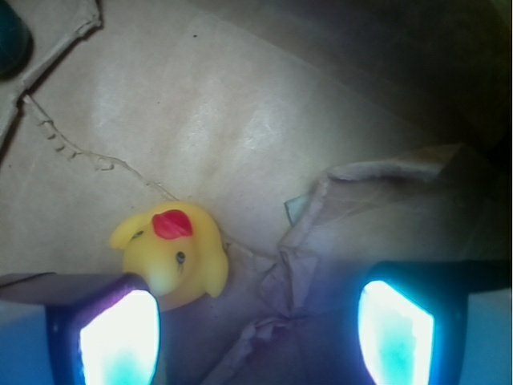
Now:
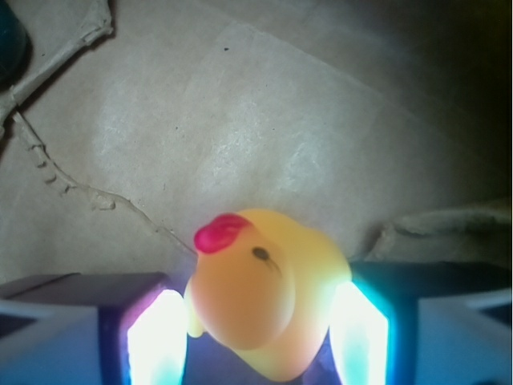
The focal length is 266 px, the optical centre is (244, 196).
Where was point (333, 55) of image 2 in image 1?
[281, 39]
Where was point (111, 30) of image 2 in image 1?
[99, 22]
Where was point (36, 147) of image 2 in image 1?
[46, 122]
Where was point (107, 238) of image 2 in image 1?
[109, 191]
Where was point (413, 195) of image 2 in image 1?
[343, 148]
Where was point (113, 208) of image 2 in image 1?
[112, 168]
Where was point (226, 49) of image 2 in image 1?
[195, 36]
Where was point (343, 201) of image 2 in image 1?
[289, 155]
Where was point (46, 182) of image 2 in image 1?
[56, 150]
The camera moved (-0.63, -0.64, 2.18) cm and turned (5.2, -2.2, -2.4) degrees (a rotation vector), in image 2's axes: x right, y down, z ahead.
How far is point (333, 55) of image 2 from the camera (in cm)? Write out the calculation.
Match in image 1: (281, 39)
Lens distortion: too large to triangulate
Depth ≈ 7.2 cm
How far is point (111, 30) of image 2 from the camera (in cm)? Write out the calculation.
Match in image 1: (99, 22)
Lens distortion: too large to triangulate
Depth ≈ 7.4 cm
